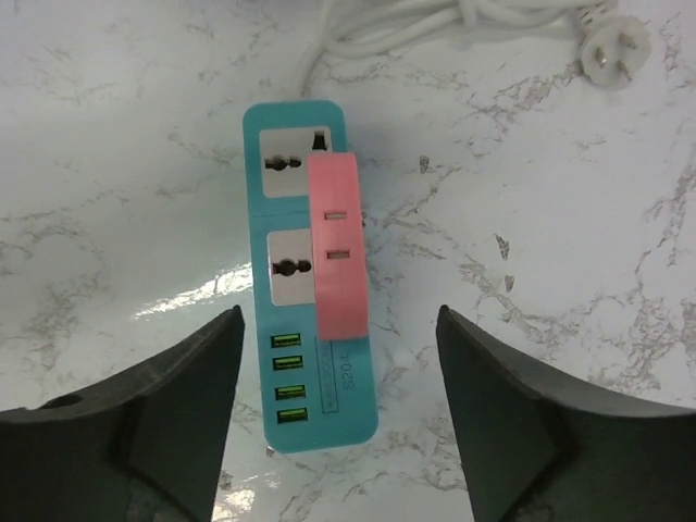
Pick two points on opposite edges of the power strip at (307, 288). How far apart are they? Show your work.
Real span ≈ 15.7 cm
Edges: (290, 102), (323, 448)
Apparent span = sqrt((323 - 290)^2 + (448 - 102)^2) = 348 px
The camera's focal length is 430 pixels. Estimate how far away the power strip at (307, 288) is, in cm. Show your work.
Distance = focal length * real span / apparent span = 430 * 15.7 / 348 = 19.4 cm
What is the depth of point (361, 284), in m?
0.133
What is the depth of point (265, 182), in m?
0.195
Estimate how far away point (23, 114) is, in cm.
22.2
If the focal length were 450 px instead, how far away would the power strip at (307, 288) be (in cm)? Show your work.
Distance = focal length * real span / apparent span = 450 * 15.7 / 348 = 20.3 cm
